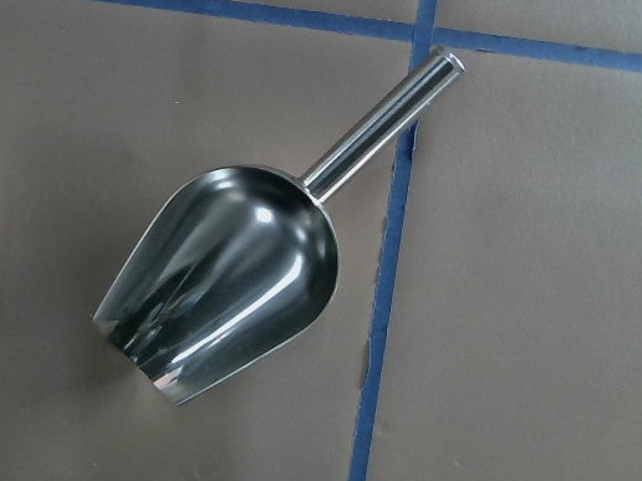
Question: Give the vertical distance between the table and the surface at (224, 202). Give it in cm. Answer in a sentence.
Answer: Its height is 3.7 cm.

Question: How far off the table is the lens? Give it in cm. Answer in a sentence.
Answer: The camera is at 33.1 cm.

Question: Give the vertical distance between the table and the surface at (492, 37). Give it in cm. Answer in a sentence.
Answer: Its height is 0.0 cm.

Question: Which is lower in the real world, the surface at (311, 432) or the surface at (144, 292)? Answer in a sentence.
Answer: It's the surface at (311, 432).

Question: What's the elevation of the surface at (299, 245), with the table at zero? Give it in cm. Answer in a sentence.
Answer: It's 3.3 cm up.

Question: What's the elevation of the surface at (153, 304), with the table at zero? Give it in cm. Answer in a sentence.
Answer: It's 2.5 cm up.

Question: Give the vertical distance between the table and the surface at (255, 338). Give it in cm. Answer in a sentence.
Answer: It's 2.7 cm up.

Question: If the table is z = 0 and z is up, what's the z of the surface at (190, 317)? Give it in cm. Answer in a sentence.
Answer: Its height is 2.6 cm.

